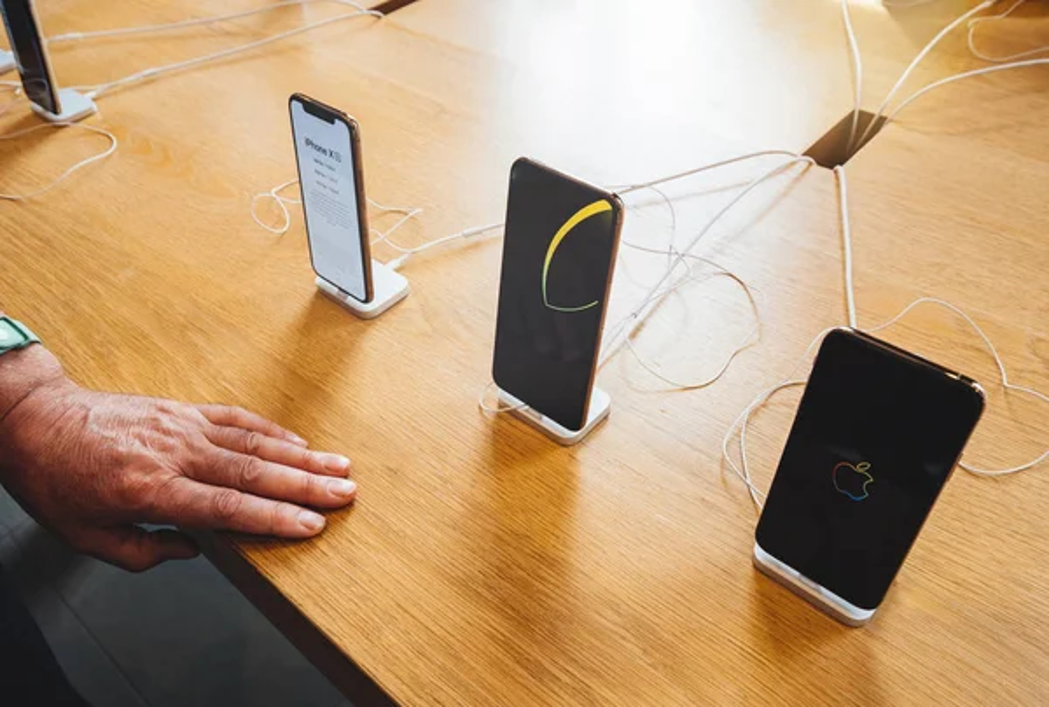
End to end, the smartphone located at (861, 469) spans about 137 mm.
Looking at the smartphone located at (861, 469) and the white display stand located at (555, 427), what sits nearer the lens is the smartphone.
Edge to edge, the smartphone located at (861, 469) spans 82 mm.
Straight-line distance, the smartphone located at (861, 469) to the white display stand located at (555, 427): 195 mm.
